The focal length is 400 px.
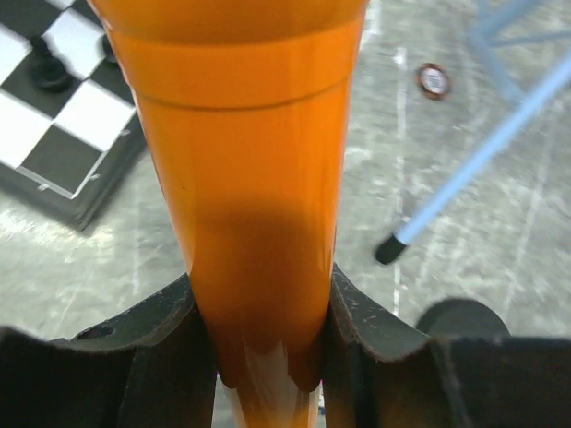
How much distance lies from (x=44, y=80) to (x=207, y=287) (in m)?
0.235

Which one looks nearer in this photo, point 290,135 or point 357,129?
point 290,135

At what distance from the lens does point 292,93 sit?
5.7cm

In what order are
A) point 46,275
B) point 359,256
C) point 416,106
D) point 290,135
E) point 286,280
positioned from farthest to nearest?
point 416,106 → point 359,256 → point 46,275 → point 286,280 → point 290,135

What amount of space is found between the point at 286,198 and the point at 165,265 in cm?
23.1

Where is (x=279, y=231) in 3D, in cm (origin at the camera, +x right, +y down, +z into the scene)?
(-0.1, 0.3, 7.3)

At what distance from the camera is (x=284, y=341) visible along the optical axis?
96mm

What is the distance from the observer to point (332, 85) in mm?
61

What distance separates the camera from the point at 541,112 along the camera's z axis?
45.9 cm

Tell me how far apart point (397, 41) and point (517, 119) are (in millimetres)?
175

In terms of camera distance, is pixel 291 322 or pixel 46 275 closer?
pixel 291 322

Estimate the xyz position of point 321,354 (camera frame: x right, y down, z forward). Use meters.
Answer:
(0.010, 0.040, 0.113)

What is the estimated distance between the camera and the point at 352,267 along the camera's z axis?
33.4 centimetres

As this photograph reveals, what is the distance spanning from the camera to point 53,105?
0.252 meters

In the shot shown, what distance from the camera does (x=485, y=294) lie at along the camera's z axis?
1.251ft

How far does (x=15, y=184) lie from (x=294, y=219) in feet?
0.769

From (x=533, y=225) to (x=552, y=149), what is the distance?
10.2cm

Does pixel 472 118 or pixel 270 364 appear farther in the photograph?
pixel 472 118

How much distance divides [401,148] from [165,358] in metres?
0.339

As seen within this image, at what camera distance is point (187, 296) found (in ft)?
0.323

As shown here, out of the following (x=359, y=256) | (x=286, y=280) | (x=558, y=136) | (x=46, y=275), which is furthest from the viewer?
(x=558, y=136)

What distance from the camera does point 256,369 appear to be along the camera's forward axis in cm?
10.4

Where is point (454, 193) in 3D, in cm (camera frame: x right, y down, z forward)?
(12.7, -1.6, 29.7)
